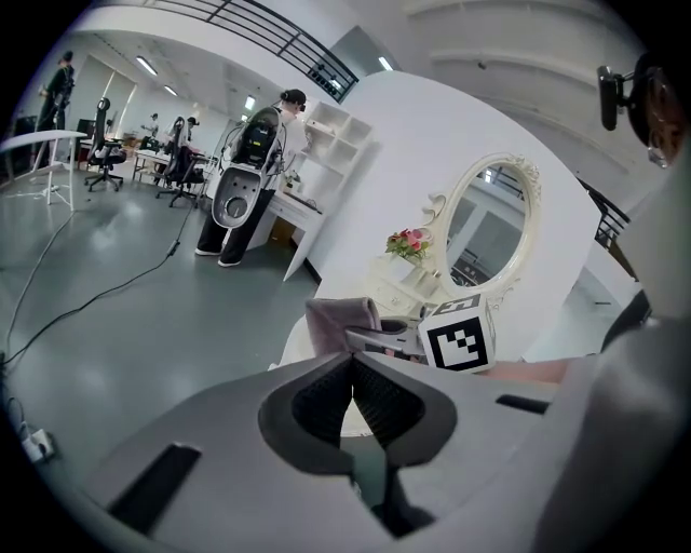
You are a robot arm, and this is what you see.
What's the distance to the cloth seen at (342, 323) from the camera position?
246 millimetres.
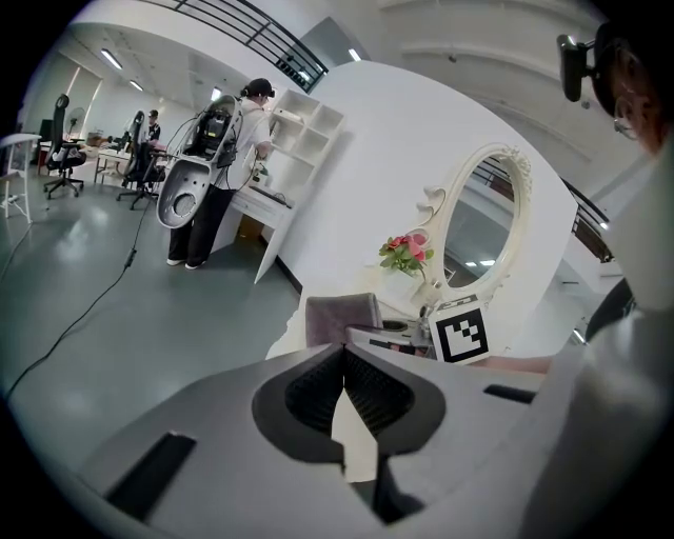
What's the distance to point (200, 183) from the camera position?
723 millimetres.
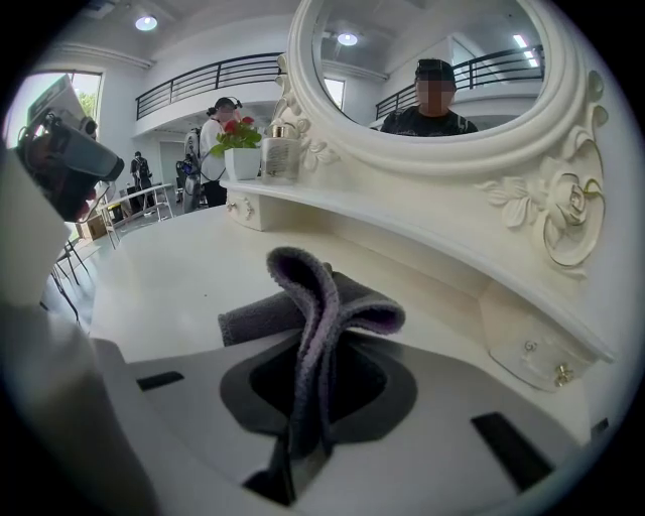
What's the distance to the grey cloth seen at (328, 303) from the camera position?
75 millimetres.
